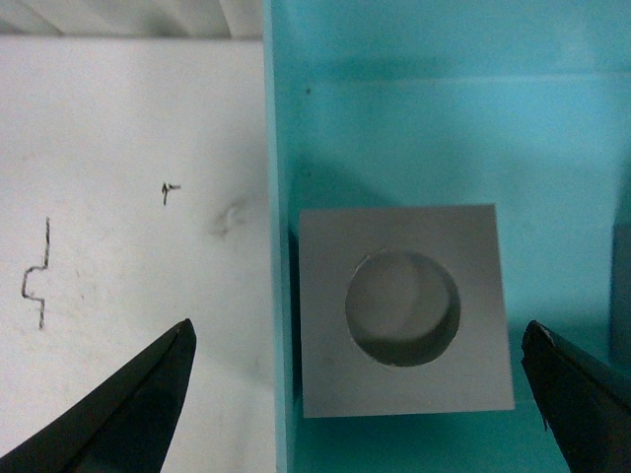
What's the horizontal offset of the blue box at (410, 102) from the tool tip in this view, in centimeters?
right 5.5
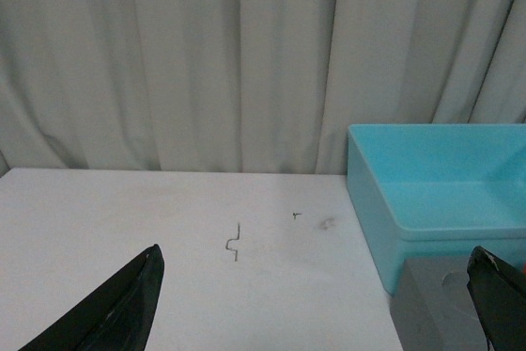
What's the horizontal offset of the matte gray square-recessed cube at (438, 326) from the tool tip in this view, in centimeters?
right 11.6
